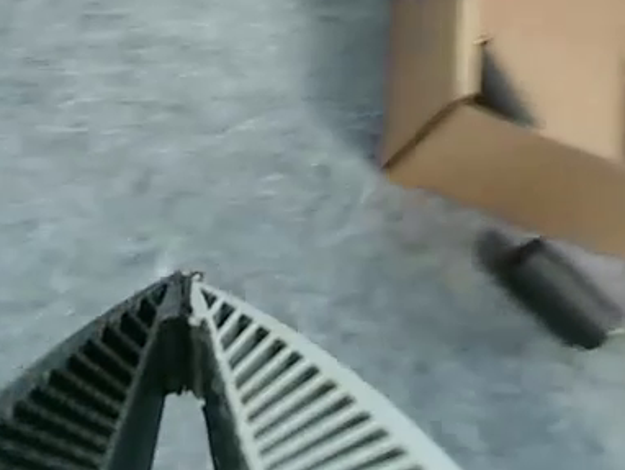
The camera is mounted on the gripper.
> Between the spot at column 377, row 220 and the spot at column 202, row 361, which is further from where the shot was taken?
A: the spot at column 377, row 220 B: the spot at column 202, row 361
A
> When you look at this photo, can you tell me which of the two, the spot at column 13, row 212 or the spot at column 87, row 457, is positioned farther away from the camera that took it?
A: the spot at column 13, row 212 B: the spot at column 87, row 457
A
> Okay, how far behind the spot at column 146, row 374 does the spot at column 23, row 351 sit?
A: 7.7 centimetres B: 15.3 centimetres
A
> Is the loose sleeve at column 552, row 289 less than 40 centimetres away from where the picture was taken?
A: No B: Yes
B
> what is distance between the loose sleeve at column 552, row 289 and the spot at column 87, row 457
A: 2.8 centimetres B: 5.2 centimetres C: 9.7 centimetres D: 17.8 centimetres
D
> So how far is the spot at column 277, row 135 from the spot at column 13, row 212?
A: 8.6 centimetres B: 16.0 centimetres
A
